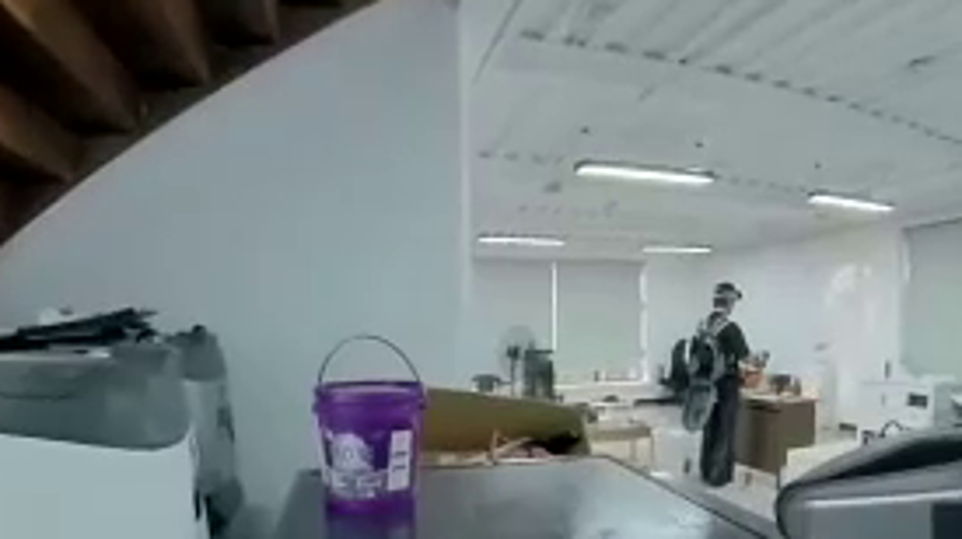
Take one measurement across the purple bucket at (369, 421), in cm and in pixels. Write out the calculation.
Physical size ≈ 13.6 cm
Edge pixels: (320, 427), (418, 427)
Apparent size = 418 - 320 = 98 px
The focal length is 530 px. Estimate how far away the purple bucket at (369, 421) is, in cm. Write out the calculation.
Distance from the camera = focal length * physical size / apparent size = 530 * 13.6 / 98 = 73.6 cm
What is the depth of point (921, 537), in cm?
14.4
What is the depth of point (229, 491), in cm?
137.9
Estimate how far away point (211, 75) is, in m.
1.609
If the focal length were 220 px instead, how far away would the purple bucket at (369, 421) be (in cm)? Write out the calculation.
Distance from the camera = focal length * physical size / apparent size = 220 * 13.6 / 98 = 30.5 cm
